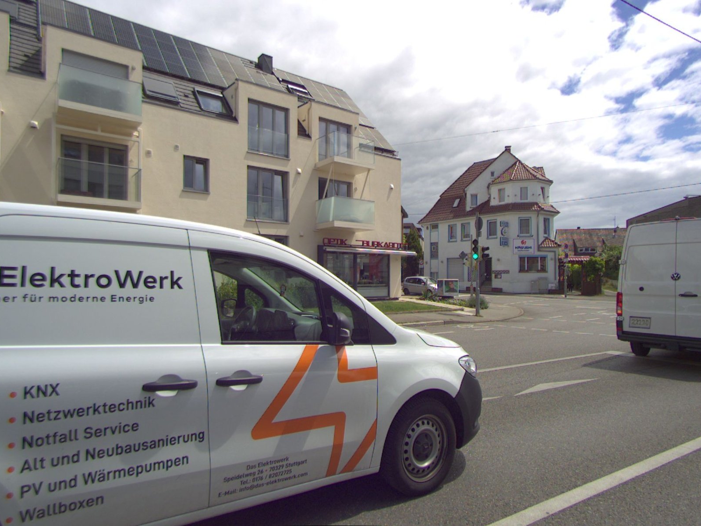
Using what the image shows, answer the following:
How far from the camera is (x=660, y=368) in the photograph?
287 inches

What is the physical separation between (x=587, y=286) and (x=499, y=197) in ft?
35.8

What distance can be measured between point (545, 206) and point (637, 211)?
16.1 metres

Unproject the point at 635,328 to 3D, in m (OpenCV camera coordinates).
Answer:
(5.14, 1.13, 7.94)

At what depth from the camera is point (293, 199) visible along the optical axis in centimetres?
1938

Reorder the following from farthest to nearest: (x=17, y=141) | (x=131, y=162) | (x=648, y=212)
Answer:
(x=648, y=212), (x=131, y=162), (x=17, y=141)

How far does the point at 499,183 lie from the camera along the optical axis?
42.0m

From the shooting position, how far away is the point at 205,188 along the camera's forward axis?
17.0 metres

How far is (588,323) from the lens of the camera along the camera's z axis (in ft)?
49.3

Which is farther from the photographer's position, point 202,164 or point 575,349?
point 202,164

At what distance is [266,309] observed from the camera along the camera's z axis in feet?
13.0

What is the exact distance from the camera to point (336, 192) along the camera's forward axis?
2111cm

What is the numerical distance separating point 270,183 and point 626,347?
14379 mm

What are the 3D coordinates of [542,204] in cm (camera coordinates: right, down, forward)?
(1763, -518, 4034)

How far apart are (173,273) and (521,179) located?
42920mm

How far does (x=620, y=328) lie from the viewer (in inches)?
320

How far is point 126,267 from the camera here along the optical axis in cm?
210

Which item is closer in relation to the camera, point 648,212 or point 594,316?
point 594,316

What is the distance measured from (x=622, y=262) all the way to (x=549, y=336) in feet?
11.9

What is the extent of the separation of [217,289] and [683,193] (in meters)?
45.9

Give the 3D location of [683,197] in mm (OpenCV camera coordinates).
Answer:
(29258, -5522, 38897)

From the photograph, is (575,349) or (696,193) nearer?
(575,349)

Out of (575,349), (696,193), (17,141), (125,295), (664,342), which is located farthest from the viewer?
(696,193)
